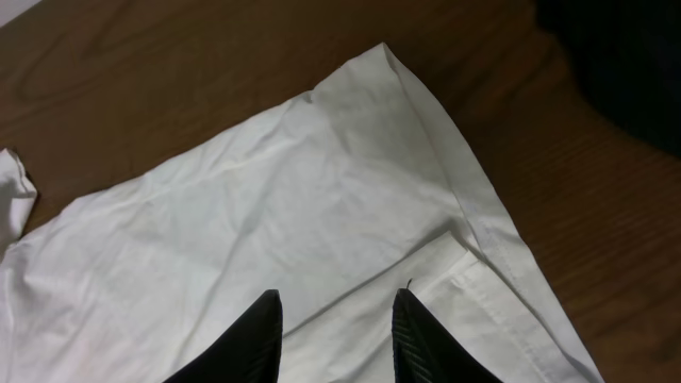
The off-center distance of the dark garment at (618, 35) from the gripper centerline is 17 cm to the right.
Along the tool axis, the dark garment at (618, 35) sits beyond the tool tip by 15 cm.
In end-effector coordinates, the vertical delta from the gripper's pointing axis to the dark garment at (618, 35) is 7 cm up.
The white garment at (320, 190) is located 18 cm from the end effector's fingertips.
